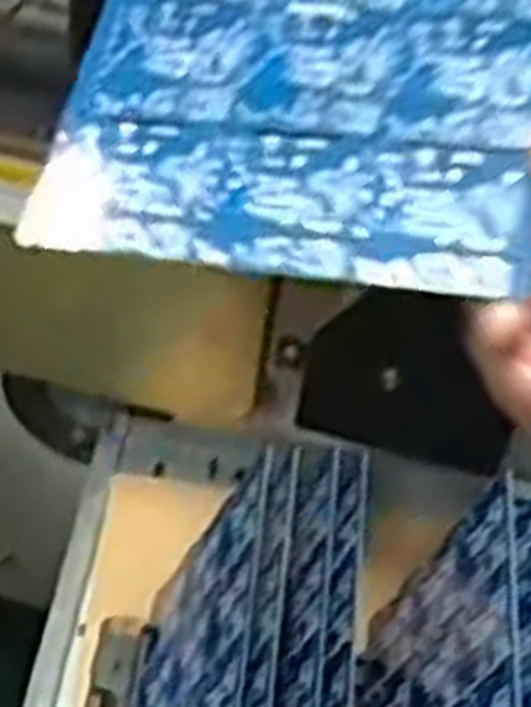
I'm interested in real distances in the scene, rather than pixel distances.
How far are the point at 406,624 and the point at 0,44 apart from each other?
357 millimetres

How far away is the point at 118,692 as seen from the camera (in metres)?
0.623

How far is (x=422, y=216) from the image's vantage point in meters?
0.353

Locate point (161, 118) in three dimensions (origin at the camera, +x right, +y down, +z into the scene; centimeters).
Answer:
(-3.0, -6.6, 38.1)

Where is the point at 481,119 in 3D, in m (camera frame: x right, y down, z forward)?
(0.057, -0.062, 0.369)

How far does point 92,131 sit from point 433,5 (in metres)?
0.103

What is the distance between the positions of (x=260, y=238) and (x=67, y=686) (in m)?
0.373

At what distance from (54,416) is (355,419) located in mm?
442

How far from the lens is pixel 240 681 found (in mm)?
501

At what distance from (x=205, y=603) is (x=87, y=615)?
136mm

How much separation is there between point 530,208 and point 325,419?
332mm

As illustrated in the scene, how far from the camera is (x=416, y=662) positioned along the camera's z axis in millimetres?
601

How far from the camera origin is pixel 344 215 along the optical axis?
35.3 centimetres

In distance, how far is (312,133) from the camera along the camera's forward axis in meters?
0.373

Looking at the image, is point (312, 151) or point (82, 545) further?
point (82, 545)

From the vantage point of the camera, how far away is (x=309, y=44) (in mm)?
393

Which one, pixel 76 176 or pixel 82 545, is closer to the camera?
pixel 76 176

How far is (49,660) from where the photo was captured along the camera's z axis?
666 mm

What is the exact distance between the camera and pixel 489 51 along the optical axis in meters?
0.384

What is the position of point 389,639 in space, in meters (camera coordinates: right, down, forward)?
(0.061, 0.141, 0.642)

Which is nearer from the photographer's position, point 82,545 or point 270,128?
point 270,128
